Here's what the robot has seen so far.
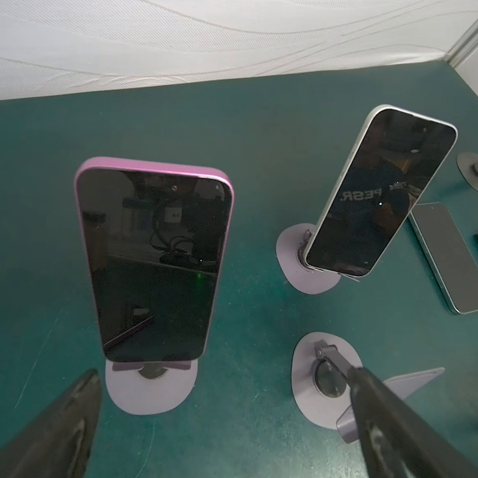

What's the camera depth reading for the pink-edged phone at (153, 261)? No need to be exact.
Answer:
15 cm
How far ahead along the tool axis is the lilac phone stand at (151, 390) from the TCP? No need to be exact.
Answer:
10 cm
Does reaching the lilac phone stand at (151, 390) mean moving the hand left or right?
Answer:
Left
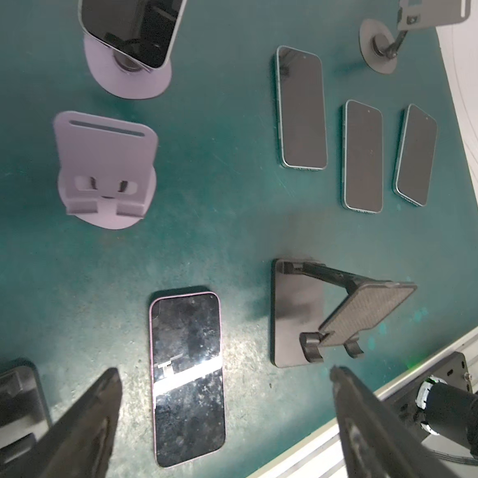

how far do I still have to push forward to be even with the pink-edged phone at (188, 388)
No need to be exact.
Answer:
12 cm
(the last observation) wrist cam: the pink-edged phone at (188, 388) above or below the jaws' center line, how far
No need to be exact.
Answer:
Down by 17 cm
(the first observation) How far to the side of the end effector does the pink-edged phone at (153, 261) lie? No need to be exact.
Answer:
Left by 4 cm
